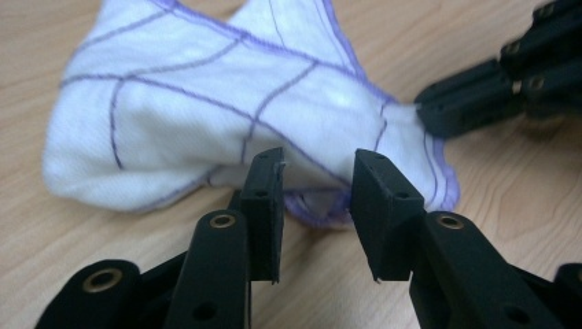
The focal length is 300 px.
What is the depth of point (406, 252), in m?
0.076
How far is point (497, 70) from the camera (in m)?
0.134
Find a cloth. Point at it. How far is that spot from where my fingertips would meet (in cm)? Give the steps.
Where the fingertips would meet: at (317, 170), depth ≈ 11.2 cm
Cloth: at (192, 91), depth ≈ 10.2 cm
Ahead = object depth - fingertip depth = 10.2 - 11.2 = -1.0 cm
Right of the fingertips ≈ -4.3 cm
Down from the fingertips ≈ -2.7 cm
Total distance = sqrt(ahead^2 + right^2 + down^2) = sqrt((-1.0)^2 + (-4.3)^2 + (-2.7)^2) = 5.2 cm
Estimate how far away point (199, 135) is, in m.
0.099
